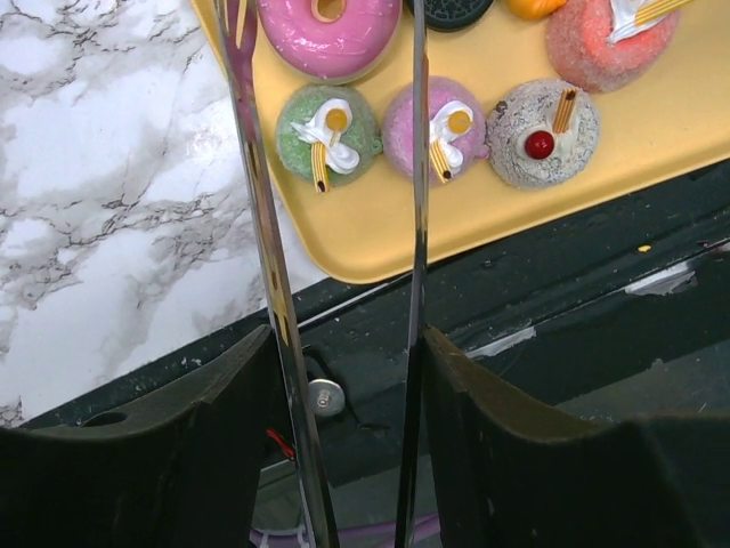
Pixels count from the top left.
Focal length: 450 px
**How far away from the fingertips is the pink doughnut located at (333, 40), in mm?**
142 mm.

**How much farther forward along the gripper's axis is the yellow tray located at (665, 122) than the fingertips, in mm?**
134 mm.

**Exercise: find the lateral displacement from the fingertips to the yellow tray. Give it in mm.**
166 mm to the right.

